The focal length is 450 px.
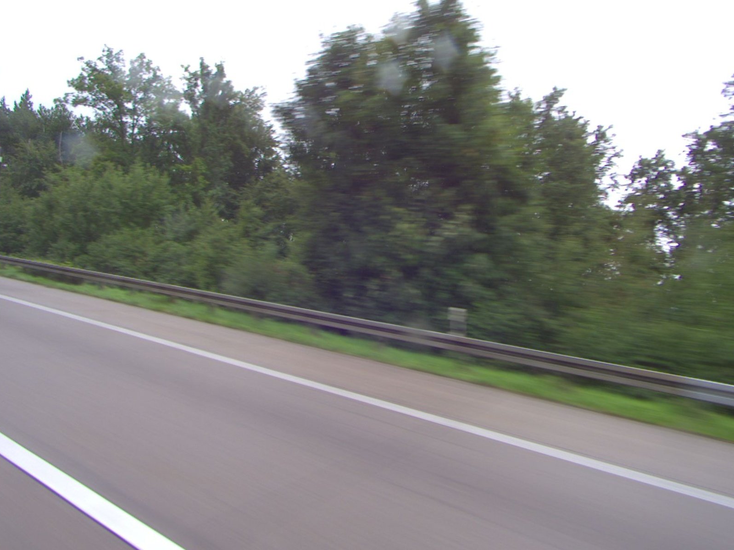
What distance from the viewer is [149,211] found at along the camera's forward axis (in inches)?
1056

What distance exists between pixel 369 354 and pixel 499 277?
5.50 m

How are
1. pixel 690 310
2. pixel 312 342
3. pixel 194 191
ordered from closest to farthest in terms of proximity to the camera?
pixel 312 342 < pixel 690 310 < pixel 194 191

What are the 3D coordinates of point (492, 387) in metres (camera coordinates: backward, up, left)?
(-8.19, -1.98, -2.27)

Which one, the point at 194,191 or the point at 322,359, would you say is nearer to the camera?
the point at 322,359

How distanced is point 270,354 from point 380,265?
5.54m

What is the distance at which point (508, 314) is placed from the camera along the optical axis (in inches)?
508

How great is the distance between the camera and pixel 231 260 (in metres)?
19.3

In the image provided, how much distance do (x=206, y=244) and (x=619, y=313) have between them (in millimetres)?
18719

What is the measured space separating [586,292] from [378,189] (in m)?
7.75

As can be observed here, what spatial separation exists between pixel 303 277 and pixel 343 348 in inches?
246

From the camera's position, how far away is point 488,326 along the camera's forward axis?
12267 millimetres

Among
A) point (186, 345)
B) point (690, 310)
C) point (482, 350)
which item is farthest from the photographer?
point (690, 310)

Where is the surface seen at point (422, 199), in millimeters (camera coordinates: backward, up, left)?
(-13270, 2117, -1624)

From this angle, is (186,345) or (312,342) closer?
(186,345)

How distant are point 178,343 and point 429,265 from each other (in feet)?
23.2

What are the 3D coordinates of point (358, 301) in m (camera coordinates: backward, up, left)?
(-13.77, -0.78, 0.25)

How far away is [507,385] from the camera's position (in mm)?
8330

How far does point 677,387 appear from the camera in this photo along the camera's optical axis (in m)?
7.37

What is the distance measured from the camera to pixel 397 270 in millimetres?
13464

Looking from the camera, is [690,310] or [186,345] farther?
[690,310]

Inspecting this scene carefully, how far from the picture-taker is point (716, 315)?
10964 mm

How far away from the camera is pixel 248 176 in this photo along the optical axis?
178ft
